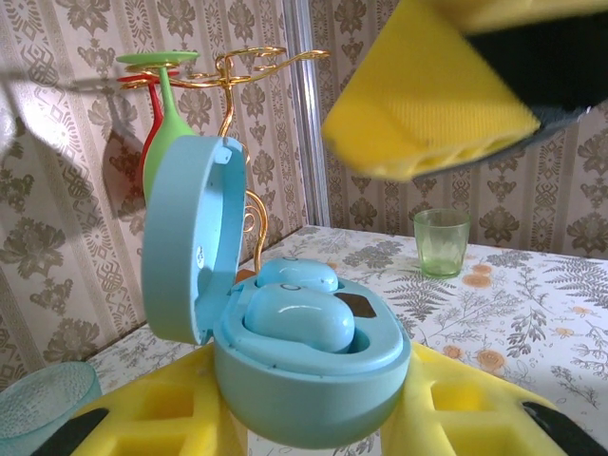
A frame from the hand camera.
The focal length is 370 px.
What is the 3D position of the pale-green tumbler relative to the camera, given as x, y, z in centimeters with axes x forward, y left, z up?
(54.4, -19.7, -2.1)

